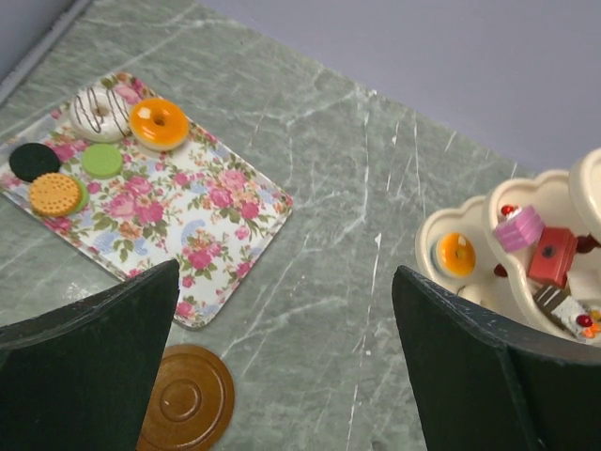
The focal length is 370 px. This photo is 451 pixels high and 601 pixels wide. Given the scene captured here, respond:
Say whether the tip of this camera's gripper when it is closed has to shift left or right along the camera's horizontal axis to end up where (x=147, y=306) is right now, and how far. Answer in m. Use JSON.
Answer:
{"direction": "left", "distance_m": 0.044}

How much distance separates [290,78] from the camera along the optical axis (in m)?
0.60

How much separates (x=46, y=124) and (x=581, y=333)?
0.64 m

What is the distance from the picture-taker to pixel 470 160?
682 millimetres

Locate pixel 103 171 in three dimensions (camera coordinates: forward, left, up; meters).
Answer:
(0.428, 0.229, 0.066)

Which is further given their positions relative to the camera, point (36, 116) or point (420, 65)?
point (420, 65)

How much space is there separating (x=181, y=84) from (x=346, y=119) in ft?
0.86

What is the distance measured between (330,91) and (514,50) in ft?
0.94

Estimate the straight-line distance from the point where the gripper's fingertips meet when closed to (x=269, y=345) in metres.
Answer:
0.31

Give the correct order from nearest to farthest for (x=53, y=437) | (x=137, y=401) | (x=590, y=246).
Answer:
(x=53, y=437) < (x=137, y=401) < (x=590, y=246)

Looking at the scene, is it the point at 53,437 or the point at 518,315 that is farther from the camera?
the point at 518,315

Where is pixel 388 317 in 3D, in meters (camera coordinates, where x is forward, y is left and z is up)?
(0.501, -0.121, -0.122)

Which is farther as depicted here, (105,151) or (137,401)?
(105,151)

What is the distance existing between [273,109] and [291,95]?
46 mm

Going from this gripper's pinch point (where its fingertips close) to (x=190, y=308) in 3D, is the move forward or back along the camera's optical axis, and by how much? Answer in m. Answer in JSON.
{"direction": "forward", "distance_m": 0.264}

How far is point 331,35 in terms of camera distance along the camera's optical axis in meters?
0.60

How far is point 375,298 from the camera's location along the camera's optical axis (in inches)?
19.85

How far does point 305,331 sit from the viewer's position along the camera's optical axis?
0.45 metres

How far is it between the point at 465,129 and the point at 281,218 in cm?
43.3

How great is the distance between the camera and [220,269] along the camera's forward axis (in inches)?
17.40

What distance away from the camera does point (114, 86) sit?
47.7 centimetres

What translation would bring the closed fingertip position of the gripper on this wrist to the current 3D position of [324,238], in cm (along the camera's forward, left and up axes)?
(36.2, -4.1, 0.3)

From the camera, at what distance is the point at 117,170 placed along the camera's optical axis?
0.44 metres

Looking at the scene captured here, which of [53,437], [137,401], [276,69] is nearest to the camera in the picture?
[53,437]

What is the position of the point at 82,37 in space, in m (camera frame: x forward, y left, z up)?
(0.495, 0.296, 0.260)

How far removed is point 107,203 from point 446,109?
579mm

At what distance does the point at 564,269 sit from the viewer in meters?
0.41
